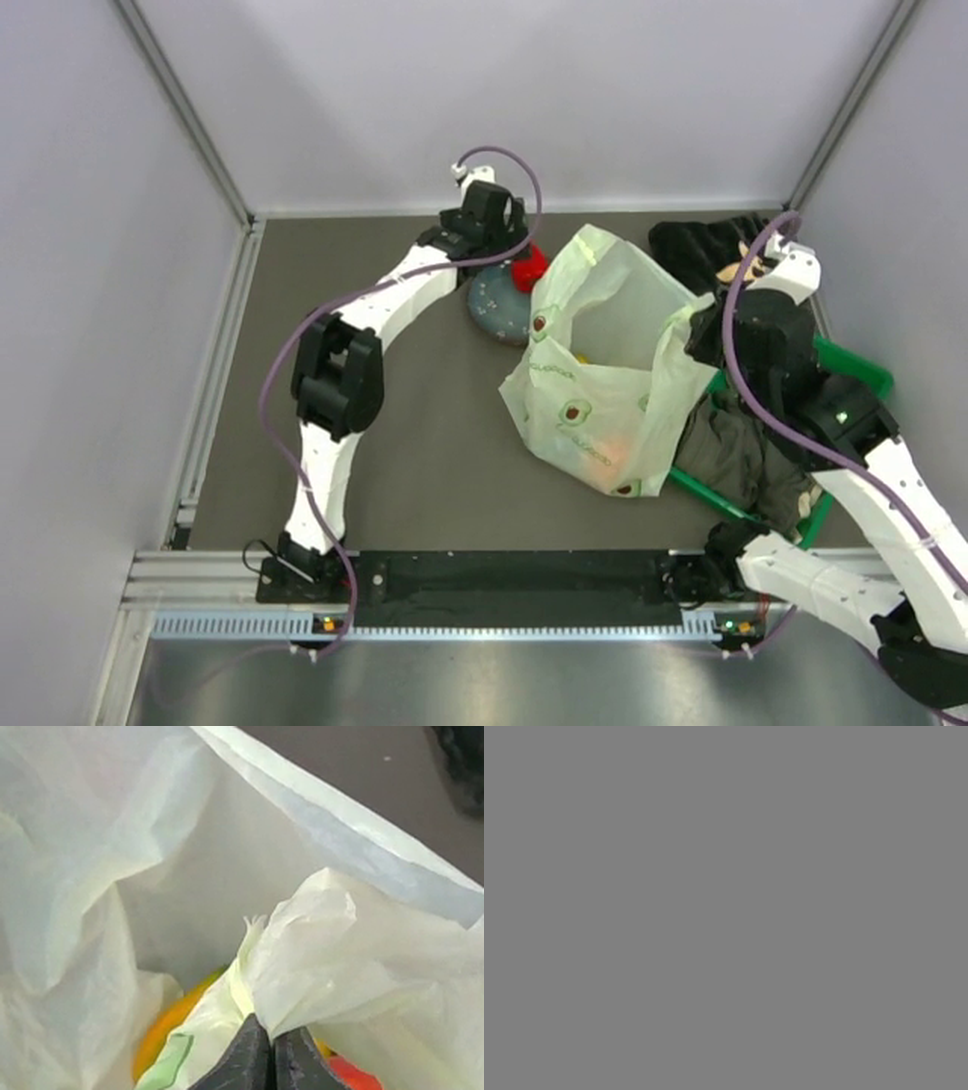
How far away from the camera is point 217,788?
311 mm

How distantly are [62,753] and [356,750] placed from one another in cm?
28.7

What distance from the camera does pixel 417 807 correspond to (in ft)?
1.581

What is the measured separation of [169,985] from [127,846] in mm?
104

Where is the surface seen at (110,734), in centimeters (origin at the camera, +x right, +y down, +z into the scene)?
(-5.7, -7.5, 29.4)

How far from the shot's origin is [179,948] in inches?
15.08

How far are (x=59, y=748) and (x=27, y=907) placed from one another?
0.074 m

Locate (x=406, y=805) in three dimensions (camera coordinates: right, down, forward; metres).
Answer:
(0.123, -0.077, 0.486)

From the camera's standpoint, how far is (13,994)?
1.024 feet

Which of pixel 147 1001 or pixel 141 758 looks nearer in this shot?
pixel 141 758

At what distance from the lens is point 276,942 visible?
0.138 m

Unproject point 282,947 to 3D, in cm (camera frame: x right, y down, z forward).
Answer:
(0.9, 0.8, 13.8)

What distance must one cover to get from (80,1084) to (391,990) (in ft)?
0.734

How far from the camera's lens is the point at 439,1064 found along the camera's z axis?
16.9cm

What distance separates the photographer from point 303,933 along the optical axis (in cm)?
13.9

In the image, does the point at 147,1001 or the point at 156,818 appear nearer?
the point at 156,818

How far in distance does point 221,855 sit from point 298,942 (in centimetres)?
19.8

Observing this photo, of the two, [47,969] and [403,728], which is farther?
[403,728]

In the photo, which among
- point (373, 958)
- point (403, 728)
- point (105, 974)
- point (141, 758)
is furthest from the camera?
point (403, 728)

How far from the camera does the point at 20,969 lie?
0.314 metres

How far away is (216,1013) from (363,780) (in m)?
0.388

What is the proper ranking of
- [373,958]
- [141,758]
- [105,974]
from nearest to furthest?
[373,958], [141,758], [105,974]

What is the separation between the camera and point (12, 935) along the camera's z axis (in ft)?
1.012
